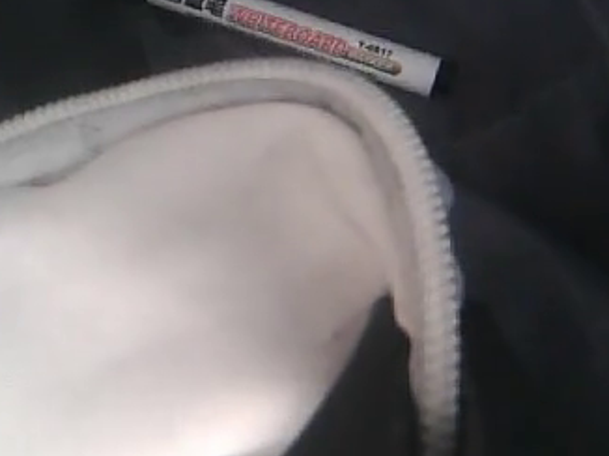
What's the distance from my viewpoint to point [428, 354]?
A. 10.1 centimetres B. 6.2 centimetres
A

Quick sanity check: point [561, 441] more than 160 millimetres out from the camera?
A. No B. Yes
A

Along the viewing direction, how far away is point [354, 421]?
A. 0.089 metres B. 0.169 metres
A

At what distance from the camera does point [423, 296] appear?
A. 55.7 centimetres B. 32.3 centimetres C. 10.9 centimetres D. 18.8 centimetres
C

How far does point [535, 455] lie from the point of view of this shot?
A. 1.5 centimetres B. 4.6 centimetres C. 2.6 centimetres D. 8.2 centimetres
D

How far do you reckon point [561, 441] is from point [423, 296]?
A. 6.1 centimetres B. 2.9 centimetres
B

